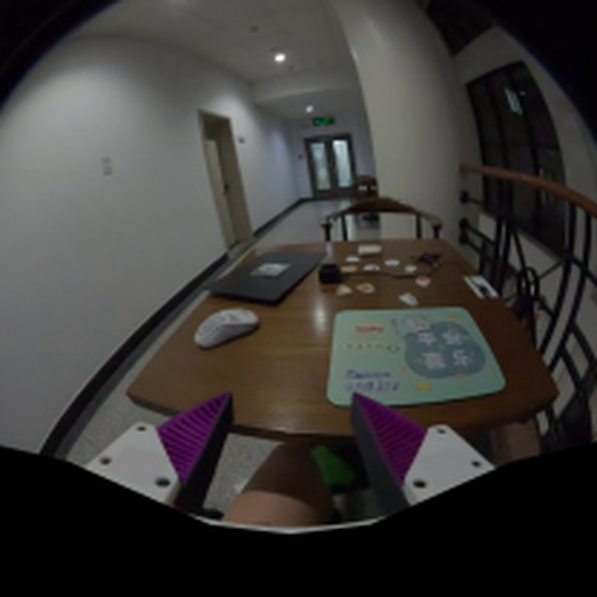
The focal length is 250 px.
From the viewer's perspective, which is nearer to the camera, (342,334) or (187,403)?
(187,403)

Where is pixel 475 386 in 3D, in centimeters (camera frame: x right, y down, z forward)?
(23.7, 11.4, 25.7)

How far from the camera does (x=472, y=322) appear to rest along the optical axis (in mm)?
371

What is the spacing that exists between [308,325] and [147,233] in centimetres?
202.2

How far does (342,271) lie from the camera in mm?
635

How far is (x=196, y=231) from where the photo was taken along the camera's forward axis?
8.403 feet

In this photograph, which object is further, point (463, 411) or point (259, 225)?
point (259, 225)

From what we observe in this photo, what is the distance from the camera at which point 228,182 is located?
11.421 feet

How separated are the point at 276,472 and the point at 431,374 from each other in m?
0.290

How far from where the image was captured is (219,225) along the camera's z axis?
119.55 inches

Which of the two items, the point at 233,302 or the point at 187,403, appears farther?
the point at 233,302

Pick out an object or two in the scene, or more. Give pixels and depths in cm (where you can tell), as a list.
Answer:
- dark box (331, 274): 57.5 cm
- pale grey mouse (228, 325): 42.7 cm
- round wooden table (291, 365): 36.0 cm
- dark closed laptop (262, 276): 64.1 cm
- railing (515, 231)

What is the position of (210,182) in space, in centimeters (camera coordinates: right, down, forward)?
(-107.1, -145.2, 274.8)

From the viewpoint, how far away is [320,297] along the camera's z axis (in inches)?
20.95

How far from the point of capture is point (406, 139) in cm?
130.7

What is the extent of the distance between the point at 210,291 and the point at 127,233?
63.25 inches

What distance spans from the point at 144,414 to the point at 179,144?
8.197 feet

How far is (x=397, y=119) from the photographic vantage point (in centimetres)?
125.8
